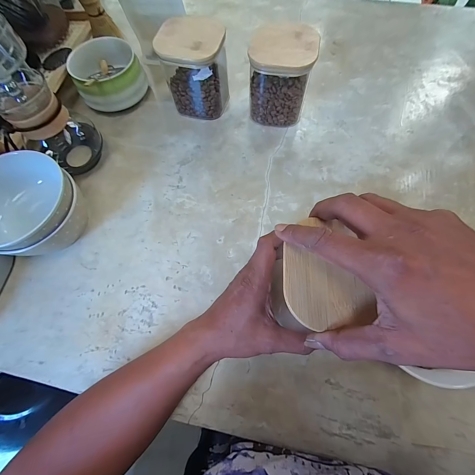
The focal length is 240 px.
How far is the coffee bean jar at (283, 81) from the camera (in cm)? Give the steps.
Endpoints: (283, 23), (283, 127)
True span ~ 17.5 cm
Span in pixels = 127 - 23 = 104 px
Distance = focal length * true span / span in pixels = 240 * 17.5 / 104 = 40.4 cm
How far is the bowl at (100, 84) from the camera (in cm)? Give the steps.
Endpoints: (88, 40), (126, 109)
True span ~ 14.8 cm
Span in pixels = sqrt((126 - 88)**2 + (109 - 40)**2) = 79 px
Distance = focal length * true span / span in pixels = 240 * 14.8 / 79 = 45.0 cm
